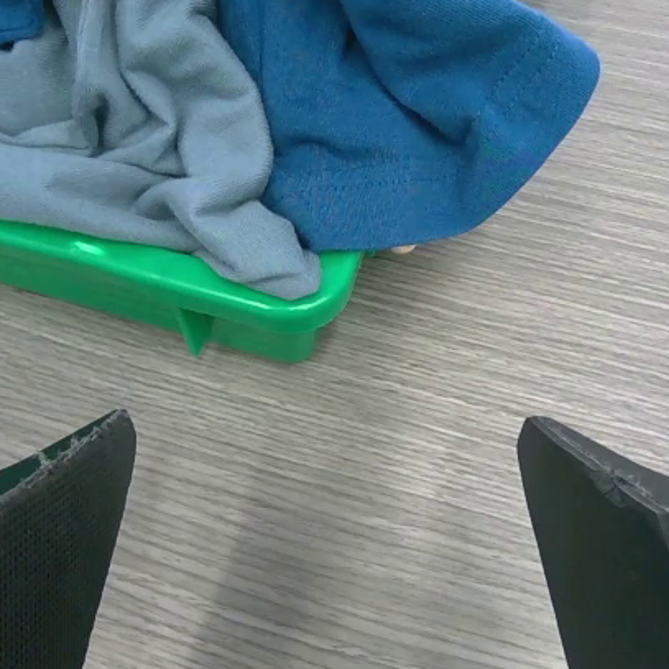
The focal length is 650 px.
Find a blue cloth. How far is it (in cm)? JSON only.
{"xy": [421, 94], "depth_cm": 17.4}
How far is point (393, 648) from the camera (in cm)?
19.0
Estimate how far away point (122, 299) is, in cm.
22.1
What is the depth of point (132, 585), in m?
0.197
